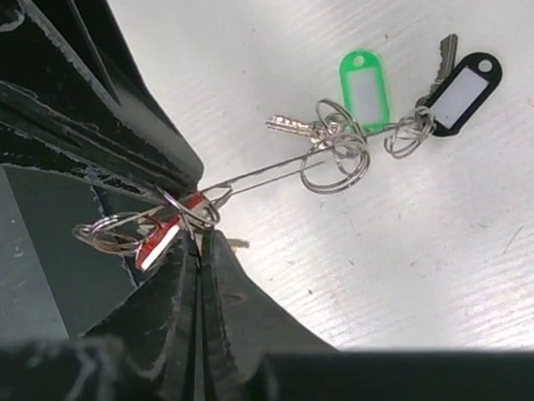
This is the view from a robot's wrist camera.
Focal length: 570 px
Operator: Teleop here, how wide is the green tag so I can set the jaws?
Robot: 0.022 metres
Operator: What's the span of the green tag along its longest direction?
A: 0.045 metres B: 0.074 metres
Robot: A
